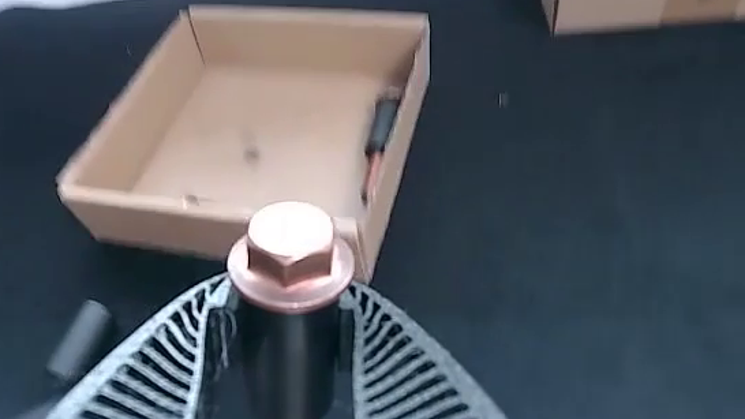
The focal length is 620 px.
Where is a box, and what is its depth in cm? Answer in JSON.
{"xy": [243, 113], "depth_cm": 39.9}
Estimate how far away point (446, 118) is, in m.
0.362
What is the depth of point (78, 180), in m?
0.325
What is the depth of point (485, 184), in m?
0.323
